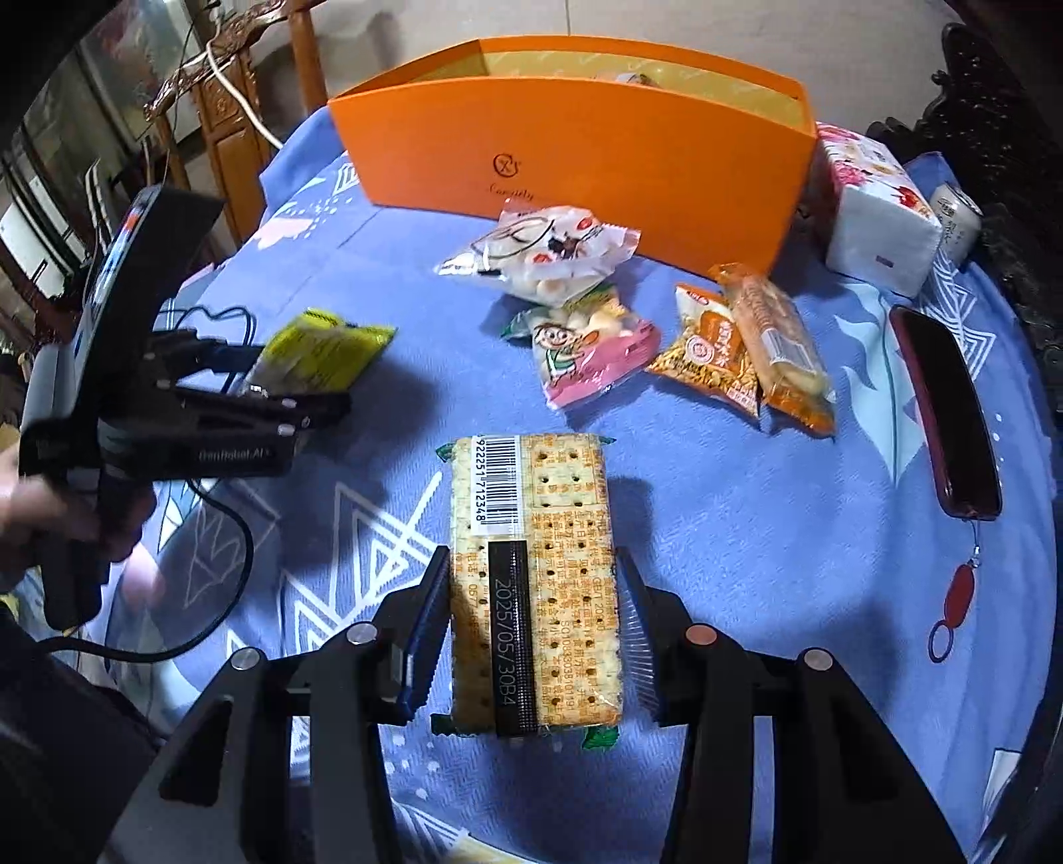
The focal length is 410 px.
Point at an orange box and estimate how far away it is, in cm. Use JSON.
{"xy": [699, 160], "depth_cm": 15.6}
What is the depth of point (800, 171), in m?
0.129
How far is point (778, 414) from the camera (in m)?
0.179
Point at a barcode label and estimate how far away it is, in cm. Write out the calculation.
Position in the image: (496, 457)
Opposite edges: (470, 487), (521, 486)
Size in pixels = sqrt((521 - 470)**2 + (487 - 486)**2) = 51 px
Actual size ~ 1.5 cm
Distance = focal length * actual size / size in pixels = 410 * 1.5 / 51 = 12.1 cm
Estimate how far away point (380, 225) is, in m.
0.285
